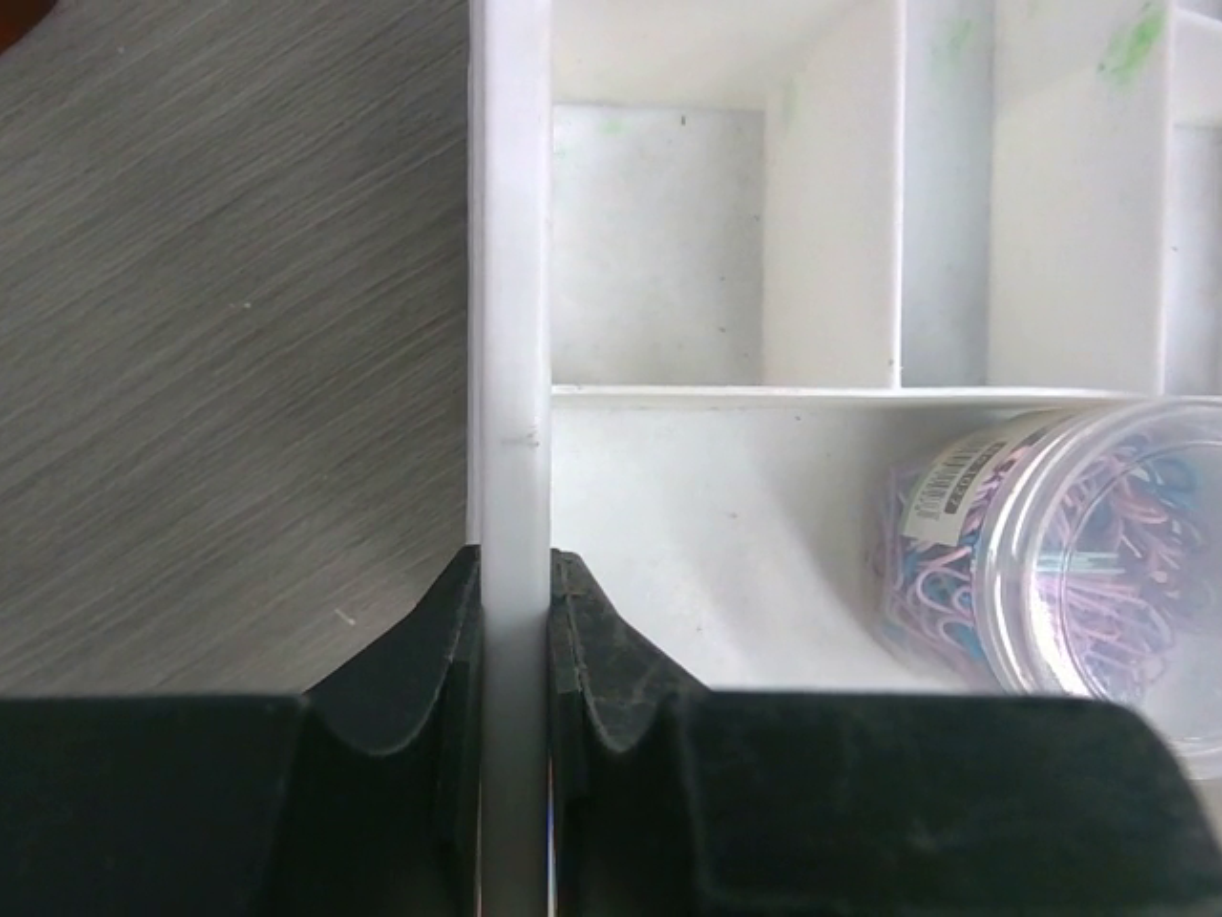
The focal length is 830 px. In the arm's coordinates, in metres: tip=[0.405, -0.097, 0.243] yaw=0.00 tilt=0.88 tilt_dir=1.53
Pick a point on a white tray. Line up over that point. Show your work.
White tray: pixel (969, 211)
Where the gripper would land: (492, 502)
Error right in the picture ~ 0.115 m
Error up in the picture ~ 0.080 m
Picture right, in the arm's axes = (cos(yaw), sin(yaw)) = (cos(0.00), sin(0.00)) = (1.000, 0.000)
Picture up, in the arm's axes = (-sin(yaw), cos(yaw)) = (0.000, 1.000)
Move = error right * picture right + error up * picture up = 0.115 * (1.000, 0.000) + 0.080 * (0.000, 1.000) = (0.115, 0.080) m
Goal = tip + move = (0.405, -0.097) + (0.115, 0.080) = (0.520, -0.017) m
Length of the move = sqrt(0.115**2 + 0.080**2) = 0.140 m
Lined up already (within 0.02 m)? 0.140 >= 0.02, so no
